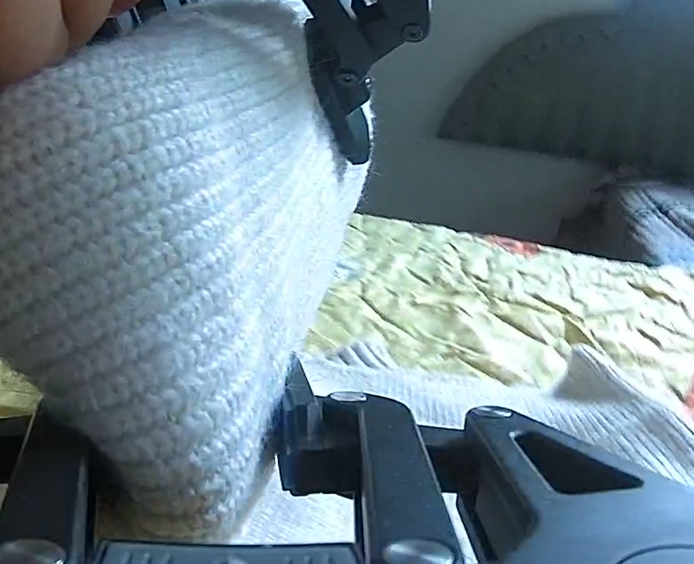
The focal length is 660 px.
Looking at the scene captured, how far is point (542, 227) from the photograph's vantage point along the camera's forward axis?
57.34 inches

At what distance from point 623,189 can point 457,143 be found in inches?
16.06

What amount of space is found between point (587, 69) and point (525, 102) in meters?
0.161

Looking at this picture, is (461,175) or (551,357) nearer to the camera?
(551,357)

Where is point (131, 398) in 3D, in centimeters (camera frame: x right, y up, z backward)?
(-2.7, -1.5, -7.9)

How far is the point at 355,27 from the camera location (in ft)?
0.549

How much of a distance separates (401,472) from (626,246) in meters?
1.083

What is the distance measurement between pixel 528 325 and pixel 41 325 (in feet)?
1.494

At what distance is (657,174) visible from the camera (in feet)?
4.315

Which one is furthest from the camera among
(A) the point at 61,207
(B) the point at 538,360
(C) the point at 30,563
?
(B) the point at 538,360

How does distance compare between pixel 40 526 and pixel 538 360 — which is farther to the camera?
pixel 538 360

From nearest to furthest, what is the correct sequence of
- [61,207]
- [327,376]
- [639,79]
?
[61,207], [327,376], [639,79]

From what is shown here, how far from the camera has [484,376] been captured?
1.340ft

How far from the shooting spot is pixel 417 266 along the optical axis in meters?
0.594

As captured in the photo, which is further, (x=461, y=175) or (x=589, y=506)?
(x=461, y=175)

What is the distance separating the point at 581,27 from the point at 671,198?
0.448 m

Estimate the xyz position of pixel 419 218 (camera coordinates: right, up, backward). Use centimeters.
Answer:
(16.8, 14.4, -151.1)

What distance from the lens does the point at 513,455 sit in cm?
8.3

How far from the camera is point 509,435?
88 millimetres

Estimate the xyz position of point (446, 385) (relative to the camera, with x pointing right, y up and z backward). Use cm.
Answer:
(5.8, -6.0, -37.3)

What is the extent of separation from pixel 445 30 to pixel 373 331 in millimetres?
1107

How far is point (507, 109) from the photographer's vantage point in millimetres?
1394

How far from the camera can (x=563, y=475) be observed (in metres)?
0.082
